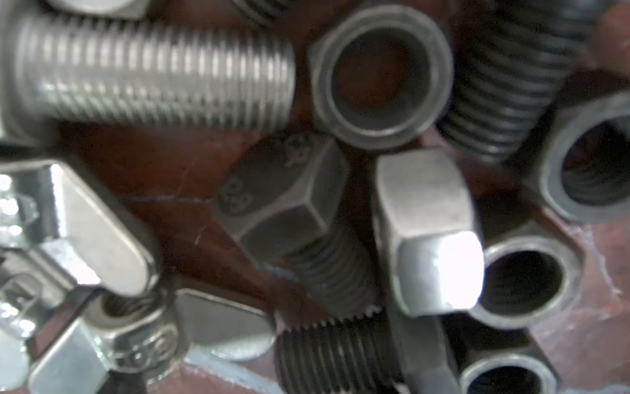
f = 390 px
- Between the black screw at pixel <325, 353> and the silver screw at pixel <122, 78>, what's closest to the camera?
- the silver screw
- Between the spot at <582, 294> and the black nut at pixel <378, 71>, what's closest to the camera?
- the black nut at pixel <378, 71>
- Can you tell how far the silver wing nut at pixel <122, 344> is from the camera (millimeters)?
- approximately 77 mm
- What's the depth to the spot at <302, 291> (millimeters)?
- approximately 92 mm
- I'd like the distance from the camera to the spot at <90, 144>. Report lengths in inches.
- approximately 2.8 in
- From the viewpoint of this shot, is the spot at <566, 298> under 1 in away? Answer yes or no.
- no
